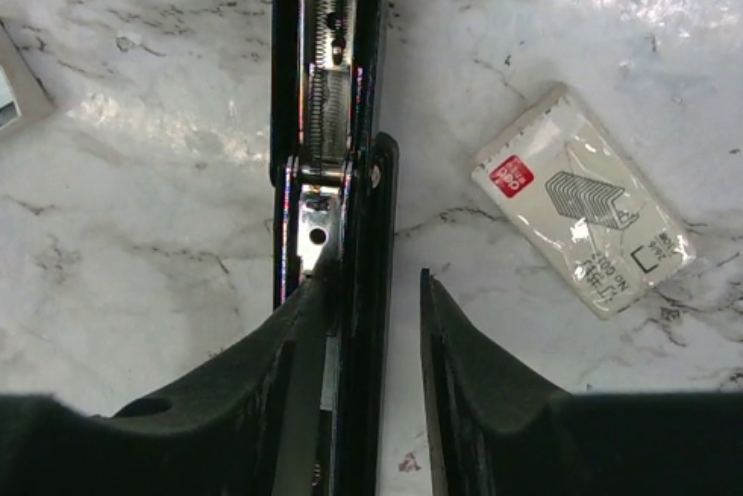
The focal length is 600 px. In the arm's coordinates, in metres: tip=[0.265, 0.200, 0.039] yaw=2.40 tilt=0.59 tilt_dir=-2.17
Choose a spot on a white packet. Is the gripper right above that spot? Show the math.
White packet: at (581, 205)
Spot straight below the gripper: (375, 282)
Gap right in the picture ≈ 0.051 m
Gap up in the picture ≈ 0.021 m
Picture right, in the arm's axes = (cos(yaw), sin(yaw)) = (cos(2.40), sin(2.40)) = (-0.737, 0.675)
Picture up, in the arm's axes = (-sin(yaw), cos(yaw)) = (-0.675, -0.737)
Move = gap right × picture right + gap up × picture up = 0.051 × (-0.737, 0.675) + 0.021 × (-0.675, -0.737) = (-0.052, 0.019) m
Goal = tip + move = (0.265, 0.200) + (-0.052, 0.019) = (0.213, 0.219) m
Length of the move = √((-0.052)² + 0.019²) = 0.055 m
Lined up (within 0.02 m)? 0.055 ≥ 0.02, so no
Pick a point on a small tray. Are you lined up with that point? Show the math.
Small tray: at (32, 108)
Spot straight below the gripper: (375, 282)
Gap right in the picture ≈ -0.094 m
Gap up in the picture ≈ 0.044 m
Picture right, in the arm's axes = (cos(yaw), sin(yaw)) = (cos(2.40), sin(2.40)) = (-0.737, 0.675)
Picture up, in the arm's axes = (-sin(yaw), cos(yaw)) = (-0.675, -0.737)
Move = gap right × picture right + gap up × picture up = -0.094 × (-0.737, 0.675) + 0.044 × (-0.675, -0.737) = (0.040, -0.096) m
Goal = tip + move = (0.265, 0.200) + (0.040, -0.096) = (0.305, 0.104) m
Length of the move = √(0.040² + (-0.096)²) = 0.104 m
Lined up (within 0.02 m)? 0.104 ≥ 0.02, so no
